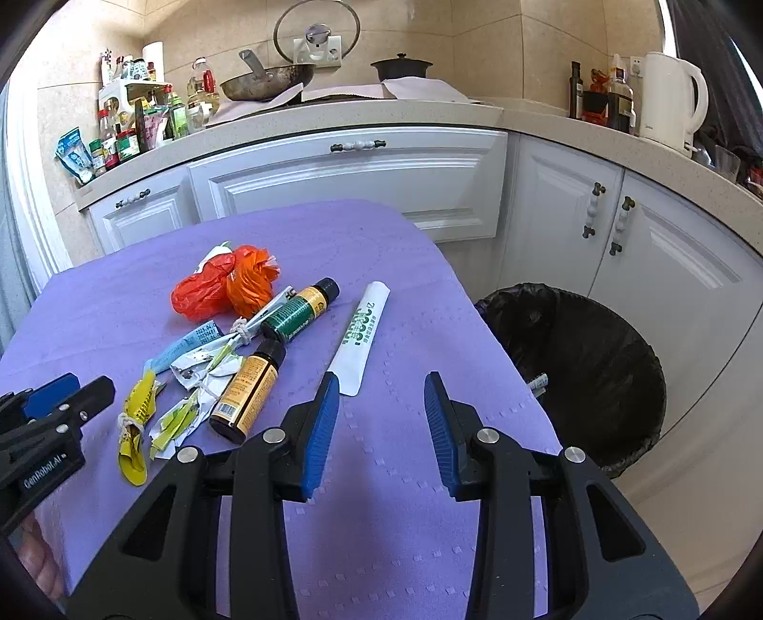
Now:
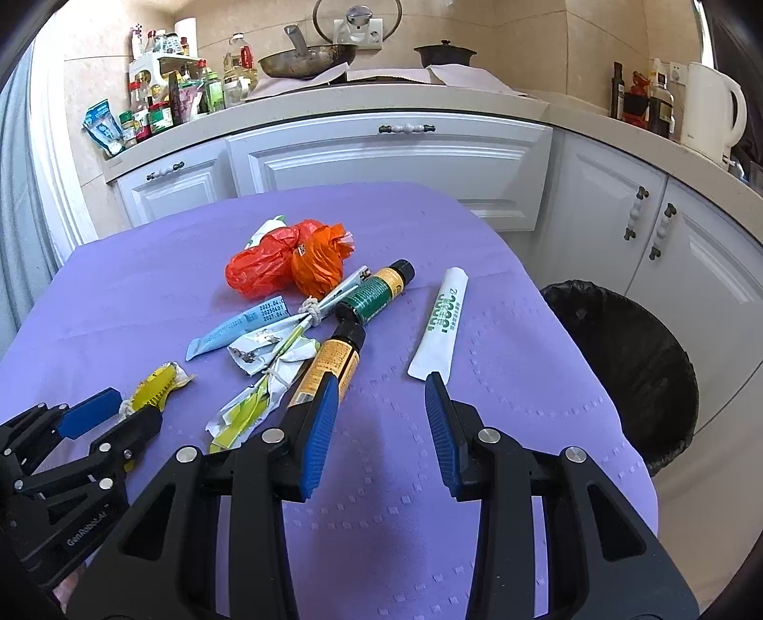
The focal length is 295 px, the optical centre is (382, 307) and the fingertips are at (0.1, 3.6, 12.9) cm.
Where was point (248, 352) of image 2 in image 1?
[186, 369]
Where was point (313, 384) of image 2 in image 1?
[230, 395]
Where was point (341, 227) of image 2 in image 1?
[266, 252]
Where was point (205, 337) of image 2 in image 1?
[157, 358]
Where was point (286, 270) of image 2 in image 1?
[223, 294]
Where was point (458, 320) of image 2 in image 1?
[374, 333]
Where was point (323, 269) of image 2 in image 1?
[251, 292]
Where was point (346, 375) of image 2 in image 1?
[262, 387]
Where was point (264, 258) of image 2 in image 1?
[203, 284]
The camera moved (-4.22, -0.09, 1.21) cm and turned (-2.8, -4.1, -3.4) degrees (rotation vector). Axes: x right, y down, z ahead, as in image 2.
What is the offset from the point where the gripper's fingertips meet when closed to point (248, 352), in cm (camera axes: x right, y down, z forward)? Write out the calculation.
Match in image 1: (186, 369)
Lens distortion: too large to triangulate
Depth ≈ 16.1 cm
Right of the camera ≈ -8.0 cm
Down from the camera ≈ 2.6 cm
From the fingertips = (right, down, depth) - fingertips = (-8.0, 2.6, 16.1) - (0.1, 3.6, 12.9) = (-8.1, -1.0, 3.2) cm
Between the fingers? no
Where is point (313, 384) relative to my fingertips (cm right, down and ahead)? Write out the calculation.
Match in image 1: (230, 395)
Lens distortion: too large to triangulate
Depth ≈ 13.9 cm
Right of the camera ≈ -3.4 cm
Down from the camera ≈ 3.8 cm
From the fingertips = (right, down, depth) - fingertips = (-3.4, 3.8, 13.9) - (0.1, 3.6, 12.9) = (-3.5, 0.2, 1.0) cm
Between the fingers? maybe
